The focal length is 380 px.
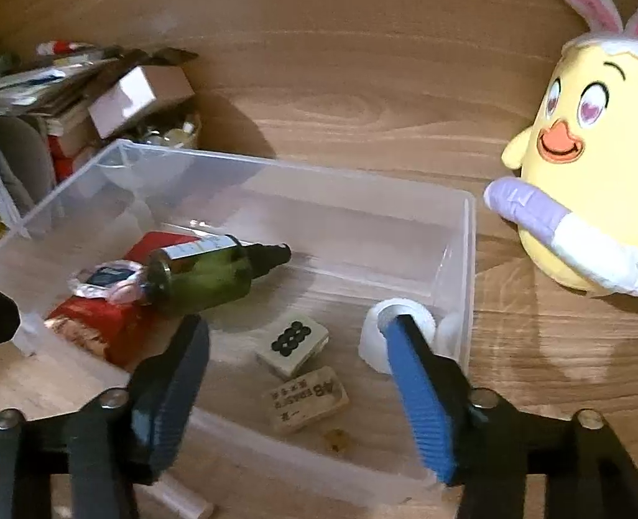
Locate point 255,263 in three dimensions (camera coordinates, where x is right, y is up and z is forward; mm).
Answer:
(-40, -3, 239)

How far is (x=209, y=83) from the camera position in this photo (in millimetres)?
325

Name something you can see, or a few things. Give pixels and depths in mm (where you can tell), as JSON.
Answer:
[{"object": "eraser", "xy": [305, 398], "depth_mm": 183}, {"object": "domino tile", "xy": [293, 342], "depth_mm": 200}, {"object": "yellow bunny-eared plush", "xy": [612, 183], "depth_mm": 163}, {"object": "clear plastic bin", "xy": [457, 252]}, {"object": "dark green bottle", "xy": [209, 267], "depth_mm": 208}, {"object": "white tape roll", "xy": [373, 333], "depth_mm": 200}]

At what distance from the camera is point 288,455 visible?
0.356 feet

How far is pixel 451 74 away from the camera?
27.9 cm

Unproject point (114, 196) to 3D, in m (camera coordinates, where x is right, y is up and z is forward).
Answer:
(-0.156, 0.046, 0.261)

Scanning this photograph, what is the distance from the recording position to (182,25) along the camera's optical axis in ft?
0.940

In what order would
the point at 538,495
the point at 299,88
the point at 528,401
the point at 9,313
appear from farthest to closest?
1. the point at 299,88
2. the point at 528,401
3. the point at 538,495
4. the point at 9,313

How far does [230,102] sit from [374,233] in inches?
7.92

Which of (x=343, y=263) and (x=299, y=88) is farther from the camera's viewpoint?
(x=299, y=88)

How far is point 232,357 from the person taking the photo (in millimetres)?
216

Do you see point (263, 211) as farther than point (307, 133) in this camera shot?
No

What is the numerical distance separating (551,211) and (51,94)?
1.206 ft

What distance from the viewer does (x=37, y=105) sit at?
0.230 m

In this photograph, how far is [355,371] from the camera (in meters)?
0.209

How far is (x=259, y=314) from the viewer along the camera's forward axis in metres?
0.238

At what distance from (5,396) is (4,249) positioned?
0.101 metres

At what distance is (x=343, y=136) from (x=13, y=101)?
11.68 inches
